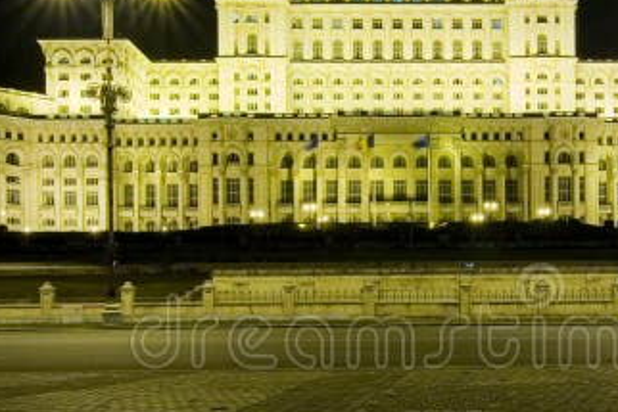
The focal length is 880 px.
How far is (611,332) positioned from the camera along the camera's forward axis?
2303 cm

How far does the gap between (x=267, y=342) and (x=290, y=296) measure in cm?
793

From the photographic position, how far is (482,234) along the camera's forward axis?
65.8m

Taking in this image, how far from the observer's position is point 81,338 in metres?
23.7

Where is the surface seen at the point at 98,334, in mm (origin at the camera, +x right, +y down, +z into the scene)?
(-5740, 3618, 24878)

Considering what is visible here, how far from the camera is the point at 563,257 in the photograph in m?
50.5

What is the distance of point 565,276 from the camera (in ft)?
113

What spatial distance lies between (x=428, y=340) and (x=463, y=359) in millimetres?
4737

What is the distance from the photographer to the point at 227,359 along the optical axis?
17.8 metres

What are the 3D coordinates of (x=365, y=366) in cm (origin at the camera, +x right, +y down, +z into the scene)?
(103, 295, 1578)

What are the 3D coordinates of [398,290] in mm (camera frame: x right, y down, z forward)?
(3400, 3221, 32973)

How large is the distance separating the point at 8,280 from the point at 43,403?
110 feet

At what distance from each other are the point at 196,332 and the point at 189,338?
1.99m

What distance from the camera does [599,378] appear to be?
1346 centimetres

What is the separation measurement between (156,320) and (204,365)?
12.3 m

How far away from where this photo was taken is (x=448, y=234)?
6729 cm

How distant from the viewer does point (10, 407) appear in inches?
472
